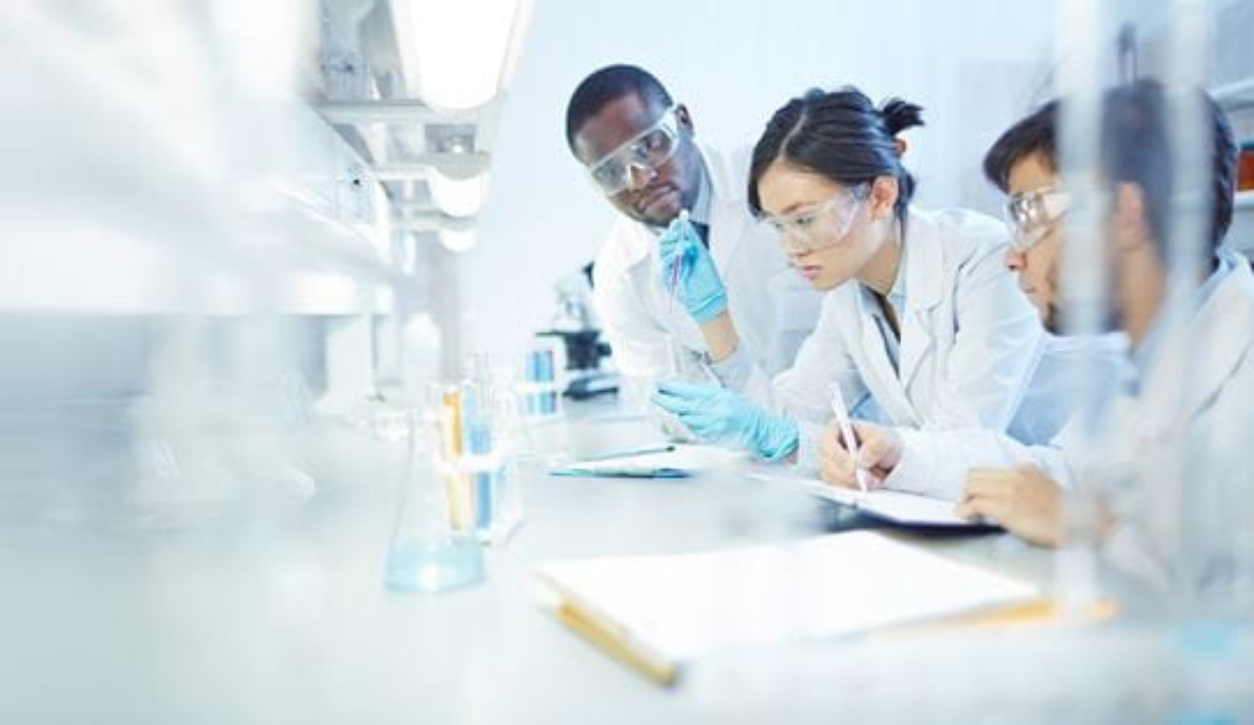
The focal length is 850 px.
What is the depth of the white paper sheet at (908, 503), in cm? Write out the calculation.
Edges: (817, 497), (991, 522)
Actual size ≈ 20.2 cm
Size in the image = √((991 - 817)² + (522 - 497)²) = 176 px
Depth = focal length × actual size / size in the image = 850 × 20.2 / 176 = 97.6 cm
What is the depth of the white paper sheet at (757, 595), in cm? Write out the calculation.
Edges: (539, 569), (1036, 595)
Actual size ≈ 38.9 cm
Size in the image = √((1036 - 539)² + (595 - 569)²) = 498 px
Depth = focal length × actual size / size in the image = 850 × 38.9 / 498 = 66.4 cm
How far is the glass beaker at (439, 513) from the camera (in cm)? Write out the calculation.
Edges: (428, 411), (428, 594)
Actual size ≈ 18.0 cm
Size in the image = 594 - 411 = 183 px
Depth = focal length × actual size / size in the image = 850 × 18.0 / 183 = 83.6 cm
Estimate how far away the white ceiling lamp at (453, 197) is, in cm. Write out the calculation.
Edges: (428, 188), (486, 188)
Actual size ≈ 11.1 cm
Size in the image = 486 - 428 = 58 px
Depth = focal length × actual size / size in the image = 850 × 11.1 / 58 = 162.7 cm
